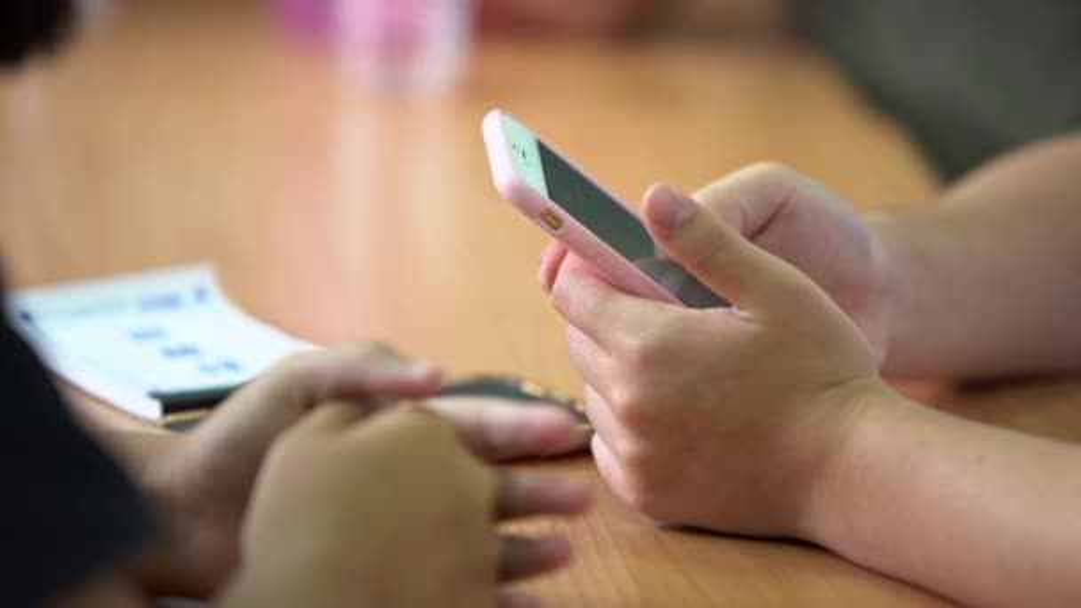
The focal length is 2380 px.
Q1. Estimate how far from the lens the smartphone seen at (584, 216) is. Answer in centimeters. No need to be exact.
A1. Around 80 centimeters.

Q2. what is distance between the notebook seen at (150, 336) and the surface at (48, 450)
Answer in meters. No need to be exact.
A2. Around 0.37 meters.

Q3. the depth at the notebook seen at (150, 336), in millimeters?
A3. Around 979 millimeters.

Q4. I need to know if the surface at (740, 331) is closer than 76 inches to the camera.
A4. Yes.

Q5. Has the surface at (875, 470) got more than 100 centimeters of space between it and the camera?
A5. No.

